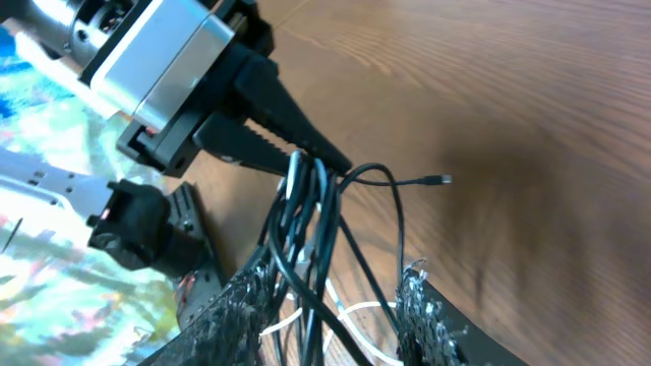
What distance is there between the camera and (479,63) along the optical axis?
0.454 metres

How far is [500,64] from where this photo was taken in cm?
43.3

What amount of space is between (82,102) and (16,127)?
0.150 meters

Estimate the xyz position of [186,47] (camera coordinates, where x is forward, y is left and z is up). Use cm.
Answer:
(10.2, 4.2, 4.2)

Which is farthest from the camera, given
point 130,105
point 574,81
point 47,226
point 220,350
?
point 574,81

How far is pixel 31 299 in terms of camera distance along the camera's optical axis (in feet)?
3.364

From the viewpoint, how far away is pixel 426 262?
33.1cm

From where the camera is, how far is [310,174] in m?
0.168

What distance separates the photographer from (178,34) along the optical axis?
10.0 cm

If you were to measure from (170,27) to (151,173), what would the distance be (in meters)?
0.933

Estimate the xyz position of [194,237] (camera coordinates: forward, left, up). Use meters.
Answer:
(0.490, 0.190, -0.084)

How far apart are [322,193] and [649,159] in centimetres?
31.2

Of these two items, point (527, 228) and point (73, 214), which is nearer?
point (527, 228)

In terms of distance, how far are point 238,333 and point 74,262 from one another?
127.6 centimetres

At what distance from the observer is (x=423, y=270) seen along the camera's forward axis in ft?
1.073

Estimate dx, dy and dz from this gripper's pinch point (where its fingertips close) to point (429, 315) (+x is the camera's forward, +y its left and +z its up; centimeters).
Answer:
(-2.3, -2.4, 0.5)

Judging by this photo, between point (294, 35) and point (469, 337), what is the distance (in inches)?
34.07

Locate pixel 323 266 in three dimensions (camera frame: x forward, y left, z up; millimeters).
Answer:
(138, -1, -36)

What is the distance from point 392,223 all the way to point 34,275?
46.35 inches

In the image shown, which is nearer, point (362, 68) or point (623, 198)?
point (623, 198)

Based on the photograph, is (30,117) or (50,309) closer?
(30,117)

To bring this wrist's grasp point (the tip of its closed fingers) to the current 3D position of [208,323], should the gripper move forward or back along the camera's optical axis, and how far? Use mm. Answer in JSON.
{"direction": "back", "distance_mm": 25}

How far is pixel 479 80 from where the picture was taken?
17.15 inches

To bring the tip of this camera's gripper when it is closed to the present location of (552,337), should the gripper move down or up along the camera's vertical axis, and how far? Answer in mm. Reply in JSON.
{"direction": "down", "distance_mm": 84}

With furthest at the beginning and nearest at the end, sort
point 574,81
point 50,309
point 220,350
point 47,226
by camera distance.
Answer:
1. point 50,309
2. point 574,81
3. point 47,226
4. point 220,350

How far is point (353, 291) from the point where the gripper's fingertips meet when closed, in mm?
273

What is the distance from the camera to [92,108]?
843 mm
